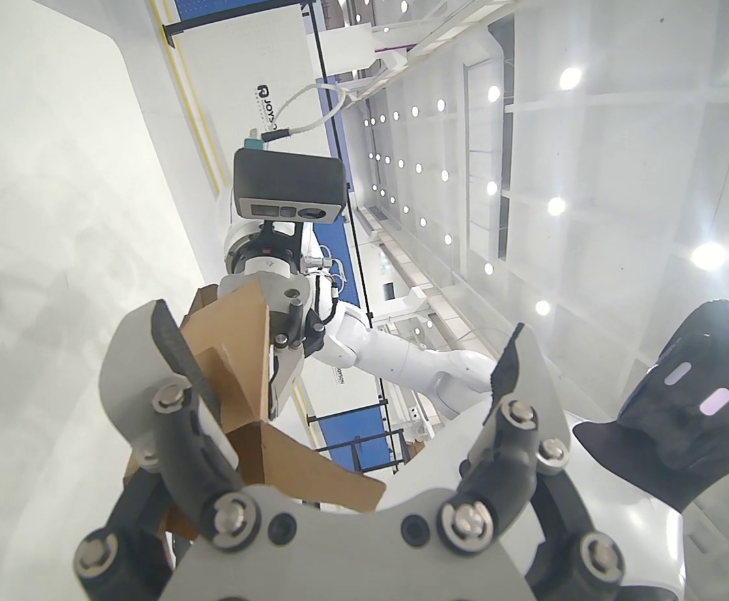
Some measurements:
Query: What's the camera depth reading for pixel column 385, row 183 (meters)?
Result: 7.2 meters.
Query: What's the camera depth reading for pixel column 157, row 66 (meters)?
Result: 2.0 meters.
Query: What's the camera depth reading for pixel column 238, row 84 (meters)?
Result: 2.4 meters.
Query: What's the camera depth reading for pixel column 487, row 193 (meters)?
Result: 5.1 meters.
